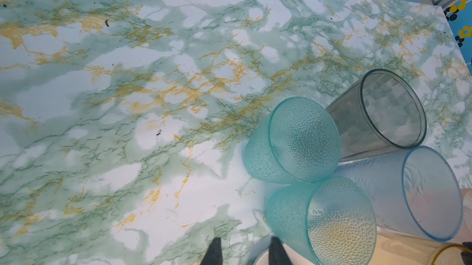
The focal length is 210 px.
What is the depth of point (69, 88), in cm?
24.6
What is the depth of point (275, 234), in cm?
26.1
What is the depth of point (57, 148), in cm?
22.8
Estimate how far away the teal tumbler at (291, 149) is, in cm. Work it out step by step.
True span ≈ 7.6 cm
Endpoints: (291, 97), (291, 183)
Span in the image = 183 − 97 = 86 px
Distance from the camera = focal length × true span / span in the image = 210 × 7.6 / 86 = 18.6 cm
